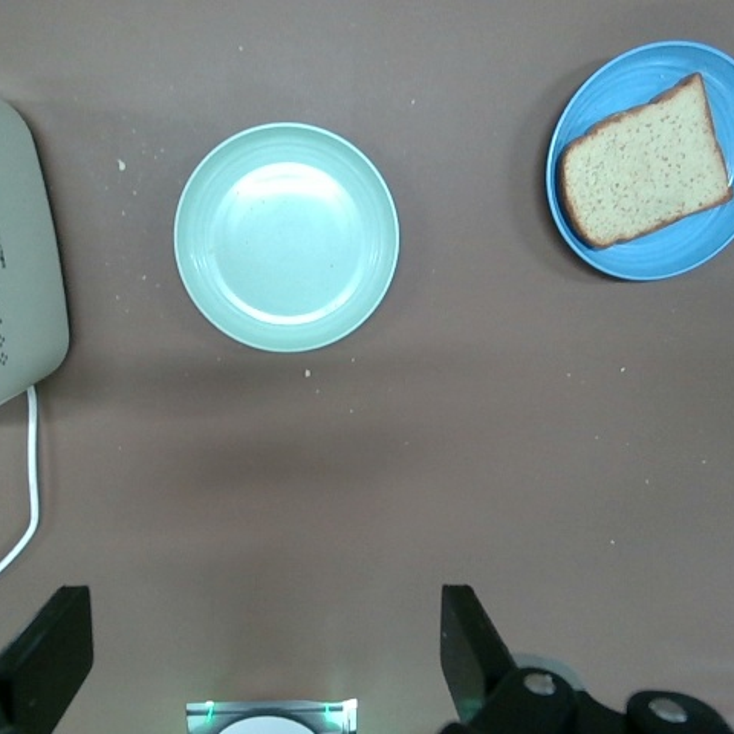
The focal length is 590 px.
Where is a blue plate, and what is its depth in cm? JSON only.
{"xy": [643, 72], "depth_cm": 50.9}
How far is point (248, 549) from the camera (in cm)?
62.6
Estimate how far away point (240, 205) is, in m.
0.529
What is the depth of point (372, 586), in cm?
64.2
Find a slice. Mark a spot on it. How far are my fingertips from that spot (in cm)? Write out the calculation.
Where the fingertips would meet: at (269, 597), depth ≈ 16.4 cm
Slice: at (646, 168), depth ≈ 51.6 cm
Ahead = object depth − fingertip depth = 51.6 − 16.4 = 35.2 cm
Right of the fingertips ≈ 30.9 cm
Down from the fingertips ≈ -24.2 cm
Straight-line distance = √(ahead² + right² + down²) = √(35.2² + 30.9² + (-24.2)²) = 52.7 cm
